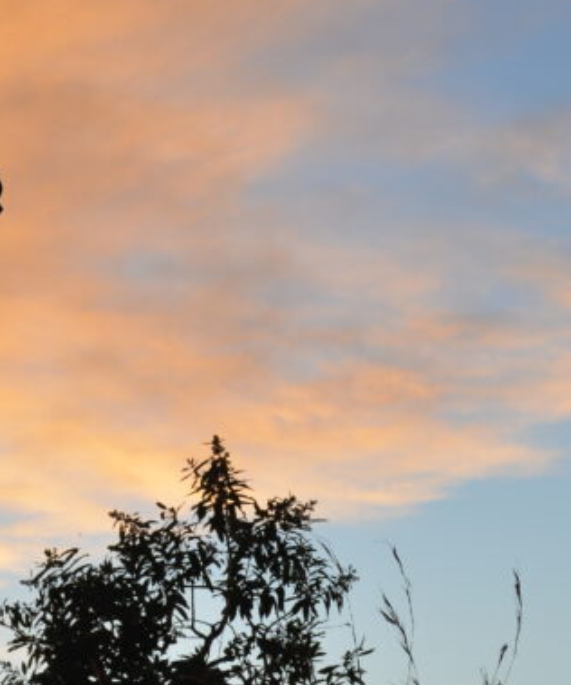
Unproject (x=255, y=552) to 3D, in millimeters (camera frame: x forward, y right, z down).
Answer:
(15998, -339, 2382)

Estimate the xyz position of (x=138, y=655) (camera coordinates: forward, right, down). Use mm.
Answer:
(16284, -1711, 3638)

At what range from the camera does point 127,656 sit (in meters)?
16.2

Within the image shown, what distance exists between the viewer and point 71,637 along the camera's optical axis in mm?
15872

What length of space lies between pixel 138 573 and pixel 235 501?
1630 mm

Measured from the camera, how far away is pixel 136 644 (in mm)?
16379

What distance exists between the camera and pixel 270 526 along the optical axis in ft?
52.6

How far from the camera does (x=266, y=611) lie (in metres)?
16.1

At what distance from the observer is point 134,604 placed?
16.3m

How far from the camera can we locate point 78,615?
53.0ft

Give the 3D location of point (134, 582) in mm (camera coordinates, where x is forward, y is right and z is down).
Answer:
(16453, -1770, 2823)

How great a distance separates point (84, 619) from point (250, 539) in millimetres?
2171

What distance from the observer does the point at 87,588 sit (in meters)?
16.3

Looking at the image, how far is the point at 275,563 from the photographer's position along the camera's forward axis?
16.0 metres
